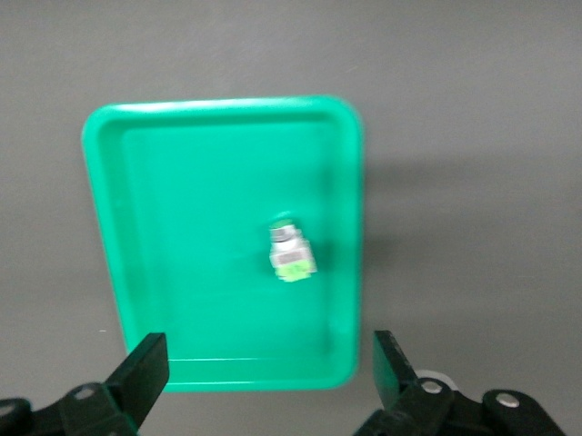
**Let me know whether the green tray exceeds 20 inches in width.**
No

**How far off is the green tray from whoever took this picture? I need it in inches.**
14.6 inches

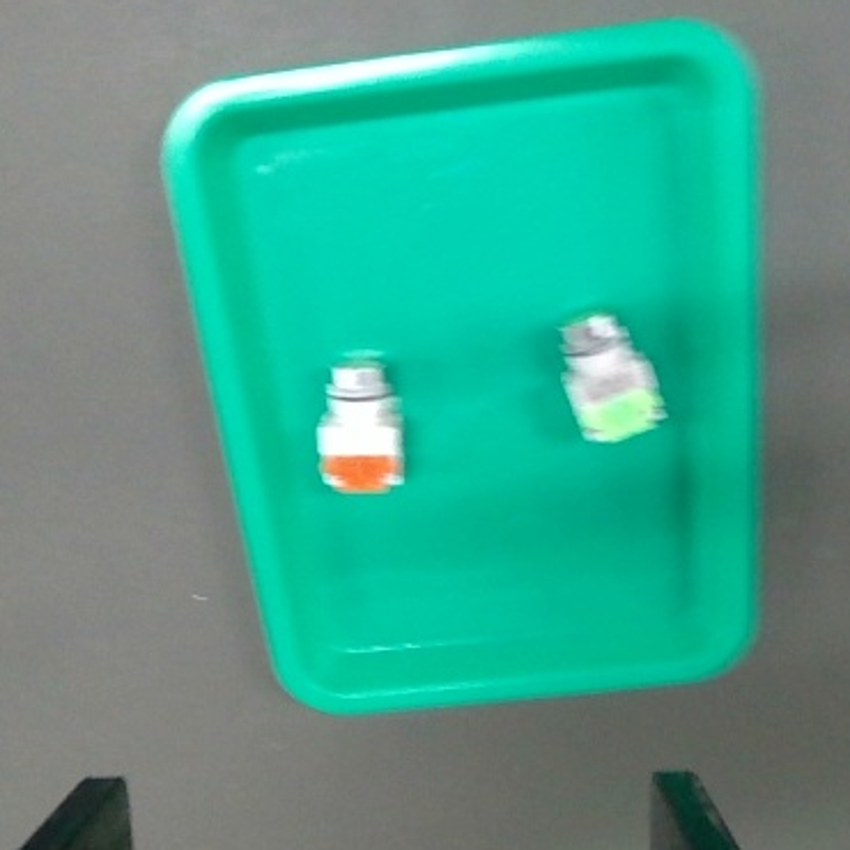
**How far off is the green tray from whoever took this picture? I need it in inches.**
17.1 inches

